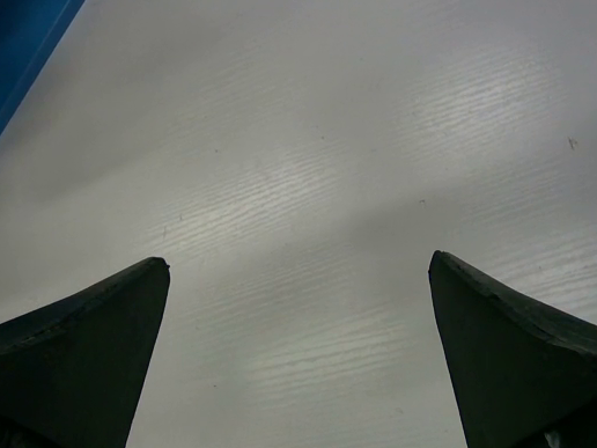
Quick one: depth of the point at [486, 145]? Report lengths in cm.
27
